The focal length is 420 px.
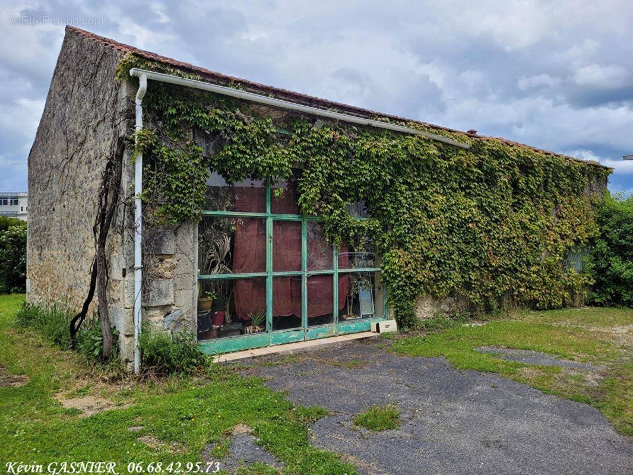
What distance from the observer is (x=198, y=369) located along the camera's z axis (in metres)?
5.10

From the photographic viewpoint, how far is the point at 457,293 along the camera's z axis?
862 cm

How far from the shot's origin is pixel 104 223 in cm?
544

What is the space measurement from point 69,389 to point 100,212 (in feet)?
7.40

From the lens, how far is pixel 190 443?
3.28 meters

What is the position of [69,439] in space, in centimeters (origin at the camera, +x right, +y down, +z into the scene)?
(-199, 162, 338)

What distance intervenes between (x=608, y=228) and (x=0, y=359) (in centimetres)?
1361

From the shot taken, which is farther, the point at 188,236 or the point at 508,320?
the point at 508,320

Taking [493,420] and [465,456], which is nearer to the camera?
[465,456]

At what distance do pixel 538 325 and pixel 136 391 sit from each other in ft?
24.3

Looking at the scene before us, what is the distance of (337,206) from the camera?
702 cm

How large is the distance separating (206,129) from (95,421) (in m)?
3.67

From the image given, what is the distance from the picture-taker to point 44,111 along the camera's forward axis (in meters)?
9.27

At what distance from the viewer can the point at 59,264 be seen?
770cm

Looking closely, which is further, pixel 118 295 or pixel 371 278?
pixel 371 278

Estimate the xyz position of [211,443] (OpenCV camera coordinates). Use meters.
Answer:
(-0.83, 1.63, 3.32)

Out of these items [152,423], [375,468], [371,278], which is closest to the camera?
[375,468]

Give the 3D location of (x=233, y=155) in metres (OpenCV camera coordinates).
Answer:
(-1.16, -1.14, 5.86)

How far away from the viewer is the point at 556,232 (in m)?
10.5

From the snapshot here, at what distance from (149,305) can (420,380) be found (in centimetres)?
340

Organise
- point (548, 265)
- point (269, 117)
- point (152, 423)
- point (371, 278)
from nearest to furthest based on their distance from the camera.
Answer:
point (152, 423), point (269, 117), point (371, 278), point (548, 265)

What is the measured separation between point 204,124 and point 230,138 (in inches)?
16.0

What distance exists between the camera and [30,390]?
459 cm
